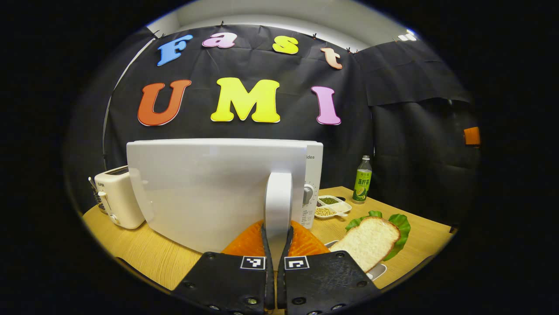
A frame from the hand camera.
(1) Distance of the smooth white handle at (x=278, y=205) from the lens, in cm?
Solution: 10.8 cm
(2) Of pixel (x=263, y=253) and pixel (x=239, y=143), which is a longer way from the camera?
Solution: pixel (x=239, y=143)
(3) What is the distance between the smooth white handle at (x=278, y=205) and pixel (x=239, y=143), measured point to point, in cm?
Solution: 7.3 cm
